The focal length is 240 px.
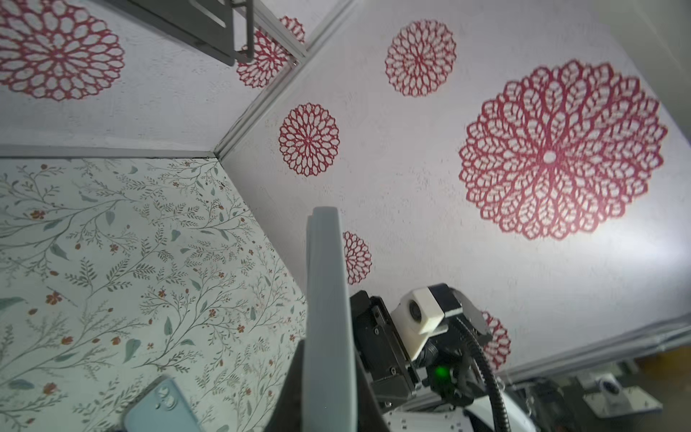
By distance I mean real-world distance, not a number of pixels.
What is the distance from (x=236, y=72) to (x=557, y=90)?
2.507 feet

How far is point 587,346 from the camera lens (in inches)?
24.43

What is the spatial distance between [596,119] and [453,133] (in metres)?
0.28

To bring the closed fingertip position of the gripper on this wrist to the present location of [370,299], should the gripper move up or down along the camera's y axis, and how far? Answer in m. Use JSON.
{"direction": "down", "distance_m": 0.052}

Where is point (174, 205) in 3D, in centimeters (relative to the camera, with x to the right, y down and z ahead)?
(-36.4, -2.1, 58.9)

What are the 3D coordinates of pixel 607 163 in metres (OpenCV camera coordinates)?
(0.635, -0.105, 0.543)

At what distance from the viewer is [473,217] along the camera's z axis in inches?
25.71

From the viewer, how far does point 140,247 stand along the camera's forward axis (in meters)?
0.48

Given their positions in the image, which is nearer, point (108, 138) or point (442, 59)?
point (108, 138)

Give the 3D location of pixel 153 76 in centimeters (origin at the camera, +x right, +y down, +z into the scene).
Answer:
(-35.0, -26.3, 49.5)

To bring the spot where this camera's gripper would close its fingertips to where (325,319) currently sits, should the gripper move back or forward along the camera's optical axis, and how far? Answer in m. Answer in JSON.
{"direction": "back", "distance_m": 0.027}

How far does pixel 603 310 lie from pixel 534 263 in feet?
0.58

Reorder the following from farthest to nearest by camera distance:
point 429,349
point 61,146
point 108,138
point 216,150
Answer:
point 216,150
point 108,138
point 61,146
point 429,349

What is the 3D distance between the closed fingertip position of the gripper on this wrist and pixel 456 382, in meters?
0.33

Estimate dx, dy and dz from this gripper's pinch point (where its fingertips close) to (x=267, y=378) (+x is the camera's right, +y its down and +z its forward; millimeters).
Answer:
(-126, 293, 447)

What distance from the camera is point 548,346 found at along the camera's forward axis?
650mm

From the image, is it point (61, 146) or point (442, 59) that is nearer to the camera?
point (61, 146)

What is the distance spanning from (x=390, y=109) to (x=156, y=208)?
24.87 inches

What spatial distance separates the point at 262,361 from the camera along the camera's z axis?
1.814ft

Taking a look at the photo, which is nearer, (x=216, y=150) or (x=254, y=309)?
(x=254, y=309)

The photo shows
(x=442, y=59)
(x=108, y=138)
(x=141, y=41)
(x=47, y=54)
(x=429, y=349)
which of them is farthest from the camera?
(x=442, y=59)

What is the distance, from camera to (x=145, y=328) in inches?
16.35

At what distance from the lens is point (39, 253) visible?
36.0 cm

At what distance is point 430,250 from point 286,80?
64.1cm

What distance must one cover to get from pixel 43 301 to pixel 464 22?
94.4 centimetres

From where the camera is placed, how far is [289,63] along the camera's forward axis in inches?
28.00

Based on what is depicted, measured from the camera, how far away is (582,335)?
62.1 centimetres
